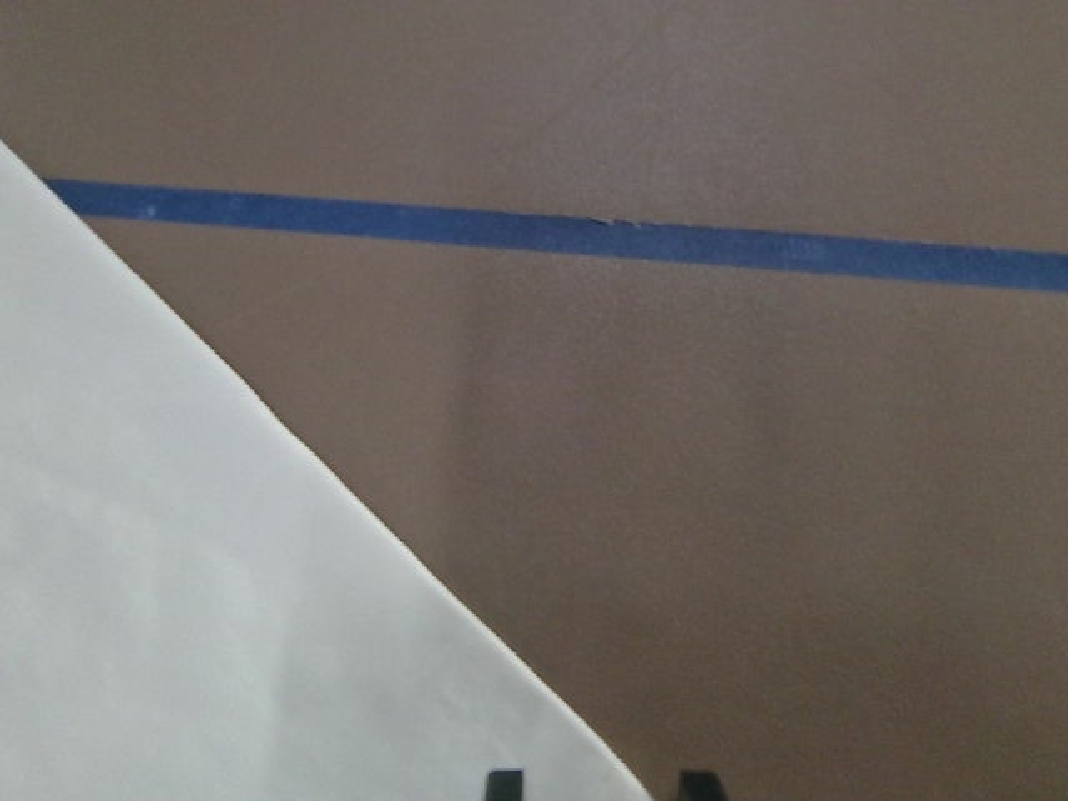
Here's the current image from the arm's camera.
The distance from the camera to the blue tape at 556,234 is 192 mm.
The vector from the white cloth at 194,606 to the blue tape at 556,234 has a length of 121 mm.
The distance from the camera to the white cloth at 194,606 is 171 mm.
